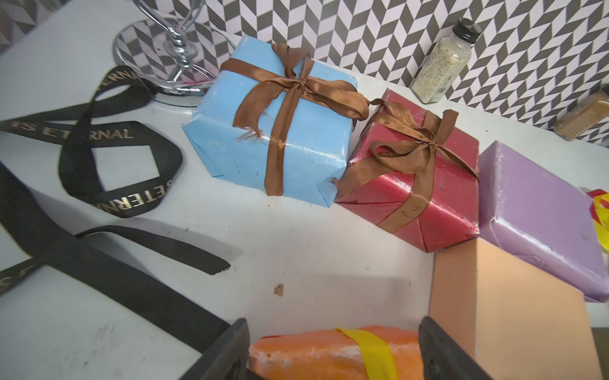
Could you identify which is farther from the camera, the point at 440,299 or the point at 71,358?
the point at 440,299

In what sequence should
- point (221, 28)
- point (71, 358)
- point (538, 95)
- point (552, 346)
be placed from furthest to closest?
point (538, 95)
point (221, 28)
point (552, 346)
point (71, 358)

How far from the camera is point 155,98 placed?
10.55 inches

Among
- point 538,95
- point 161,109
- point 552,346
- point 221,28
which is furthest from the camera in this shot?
point 538,95

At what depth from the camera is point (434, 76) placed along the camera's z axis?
38.5cm

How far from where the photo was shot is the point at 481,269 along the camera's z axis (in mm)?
195

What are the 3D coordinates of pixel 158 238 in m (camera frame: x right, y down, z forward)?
(-0.146, 0.034, 0.194)

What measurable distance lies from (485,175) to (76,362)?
0.411 m

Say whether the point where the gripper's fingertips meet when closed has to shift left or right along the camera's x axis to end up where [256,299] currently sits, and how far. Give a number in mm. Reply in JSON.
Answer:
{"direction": "left", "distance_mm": 56}

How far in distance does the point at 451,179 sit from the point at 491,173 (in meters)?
0.075

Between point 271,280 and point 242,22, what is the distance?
406 mm

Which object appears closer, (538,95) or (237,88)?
(237,88)

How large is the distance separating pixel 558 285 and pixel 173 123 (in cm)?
44.8

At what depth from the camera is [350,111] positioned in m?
0.214

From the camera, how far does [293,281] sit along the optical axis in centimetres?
21.0

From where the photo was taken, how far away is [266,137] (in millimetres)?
183

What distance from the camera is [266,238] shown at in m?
0.222

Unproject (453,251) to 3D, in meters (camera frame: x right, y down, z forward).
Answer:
(0.148, 0.054, 0.234)

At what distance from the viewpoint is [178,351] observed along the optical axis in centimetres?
16.7

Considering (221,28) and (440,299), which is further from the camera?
(221,28)

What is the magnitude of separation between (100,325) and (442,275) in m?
0.315

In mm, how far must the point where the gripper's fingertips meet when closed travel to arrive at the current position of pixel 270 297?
118

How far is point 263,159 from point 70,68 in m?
0.287

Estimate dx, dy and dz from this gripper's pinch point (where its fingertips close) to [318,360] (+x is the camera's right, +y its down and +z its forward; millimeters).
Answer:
(0, 40, 32)

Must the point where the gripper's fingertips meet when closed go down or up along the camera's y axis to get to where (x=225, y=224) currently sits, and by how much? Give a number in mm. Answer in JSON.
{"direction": "up", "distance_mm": 25}

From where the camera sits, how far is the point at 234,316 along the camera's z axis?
0.609 ft

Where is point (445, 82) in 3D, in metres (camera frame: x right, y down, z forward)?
(0.233, -0.200, 0.389)
